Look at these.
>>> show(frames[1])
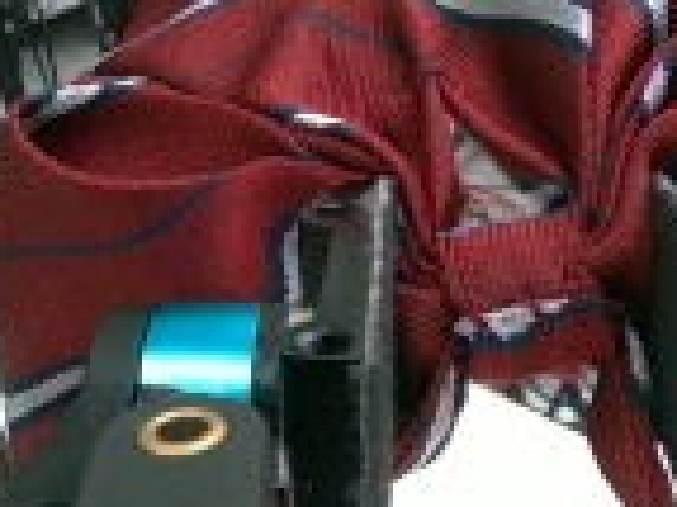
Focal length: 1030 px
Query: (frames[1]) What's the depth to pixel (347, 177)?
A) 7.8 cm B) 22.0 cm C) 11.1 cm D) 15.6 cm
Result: C)
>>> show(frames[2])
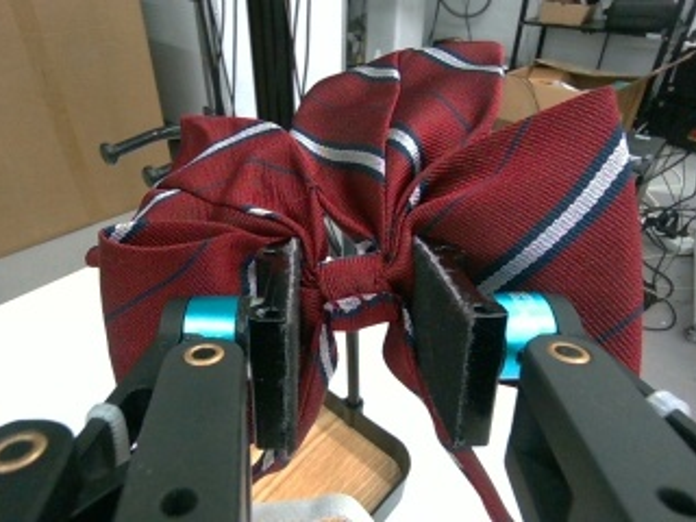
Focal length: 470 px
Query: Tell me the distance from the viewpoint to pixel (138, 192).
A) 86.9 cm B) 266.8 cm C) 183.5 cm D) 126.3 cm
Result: C)
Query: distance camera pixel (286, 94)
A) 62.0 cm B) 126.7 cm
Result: B)
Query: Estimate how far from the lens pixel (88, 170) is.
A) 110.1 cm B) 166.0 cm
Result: B)
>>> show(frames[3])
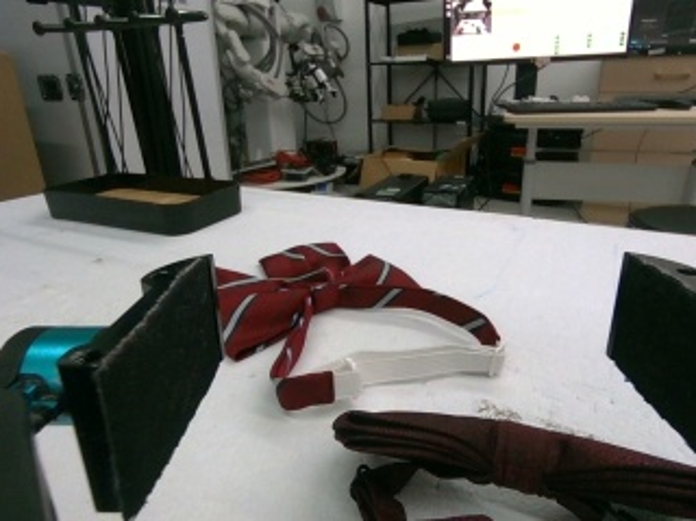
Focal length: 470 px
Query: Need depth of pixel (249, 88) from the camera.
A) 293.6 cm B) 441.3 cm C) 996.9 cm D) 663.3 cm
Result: A)
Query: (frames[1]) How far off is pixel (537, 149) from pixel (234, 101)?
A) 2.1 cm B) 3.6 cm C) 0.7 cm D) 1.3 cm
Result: B)
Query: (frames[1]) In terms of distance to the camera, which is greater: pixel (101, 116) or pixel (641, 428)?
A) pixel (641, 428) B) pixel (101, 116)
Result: B)
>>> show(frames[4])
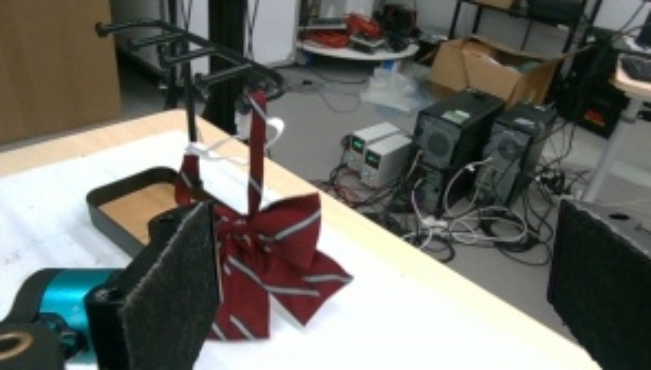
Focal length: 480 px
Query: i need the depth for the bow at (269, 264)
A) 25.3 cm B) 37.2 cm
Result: B)
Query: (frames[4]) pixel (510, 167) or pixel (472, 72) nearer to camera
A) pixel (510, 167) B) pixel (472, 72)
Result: A)
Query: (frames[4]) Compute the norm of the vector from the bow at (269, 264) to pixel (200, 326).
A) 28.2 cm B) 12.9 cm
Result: A)
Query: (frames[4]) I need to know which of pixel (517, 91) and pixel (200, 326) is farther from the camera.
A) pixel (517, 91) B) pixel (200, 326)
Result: A)
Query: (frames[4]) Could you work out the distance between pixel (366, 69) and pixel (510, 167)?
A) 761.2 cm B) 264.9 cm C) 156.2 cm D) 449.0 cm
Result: C)
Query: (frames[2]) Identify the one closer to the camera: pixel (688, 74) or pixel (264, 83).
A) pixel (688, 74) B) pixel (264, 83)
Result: B)
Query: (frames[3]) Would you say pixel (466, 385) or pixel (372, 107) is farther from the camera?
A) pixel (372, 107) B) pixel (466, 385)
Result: A)
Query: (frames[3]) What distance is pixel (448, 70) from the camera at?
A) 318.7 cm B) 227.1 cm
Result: A)
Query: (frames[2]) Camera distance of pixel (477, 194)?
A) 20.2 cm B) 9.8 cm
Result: B)
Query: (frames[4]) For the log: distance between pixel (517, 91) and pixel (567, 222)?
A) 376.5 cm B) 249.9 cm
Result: B)
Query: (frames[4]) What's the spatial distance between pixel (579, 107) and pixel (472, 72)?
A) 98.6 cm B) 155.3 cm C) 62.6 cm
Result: C)
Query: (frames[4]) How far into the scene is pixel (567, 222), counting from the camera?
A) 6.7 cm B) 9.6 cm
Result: B)
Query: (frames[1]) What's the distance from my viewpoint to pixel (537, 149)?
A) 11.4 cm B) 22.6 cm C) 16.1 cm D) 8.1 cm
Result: A)
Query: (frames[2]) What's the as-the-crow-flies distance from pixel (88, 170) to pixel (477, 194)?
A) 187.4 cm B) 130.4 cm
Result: A)
